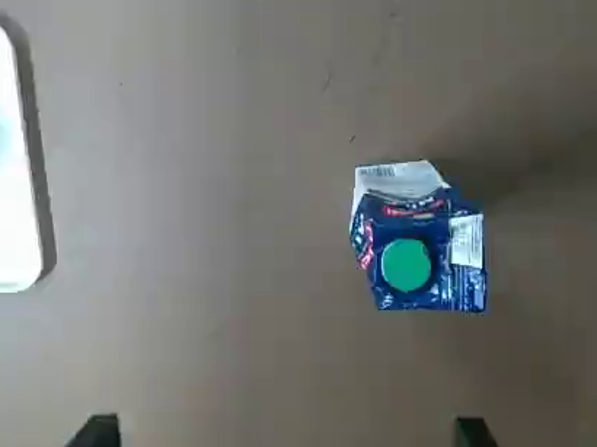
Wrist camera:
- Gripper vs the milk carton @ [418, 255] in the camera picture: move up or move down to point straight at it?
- up
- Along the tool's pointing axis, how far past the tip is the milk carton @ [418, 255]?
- 212 millimeters
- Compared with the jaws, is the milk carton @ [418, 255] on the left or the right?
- right
